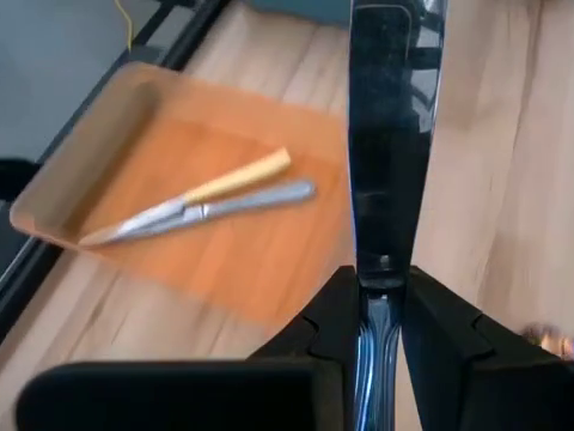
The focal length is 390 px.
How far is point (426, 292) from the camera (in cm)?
8.6
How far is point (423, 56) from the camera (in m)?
0.073
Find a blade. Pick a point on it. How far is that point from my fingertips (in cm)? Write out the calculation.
Where the fingertips would meet: at (379, 286), depth: about 11.0 cm
Blade: at (169, 208), depth: about 37.2 cm
Forward = object depth - fingertip depth = 37.2 - 11.0 = 26.2 cm
Right of the fingertips: about -17.8 cm
Down from the fingertips: about -2.9 cm
Distance = sqrt(forward^2 + right^2 + down^2) = sqrt(26.2^2 + (-17.8)^2 + (-2.9)^2) = 31.8 cm
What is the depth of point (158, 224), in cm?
37.1
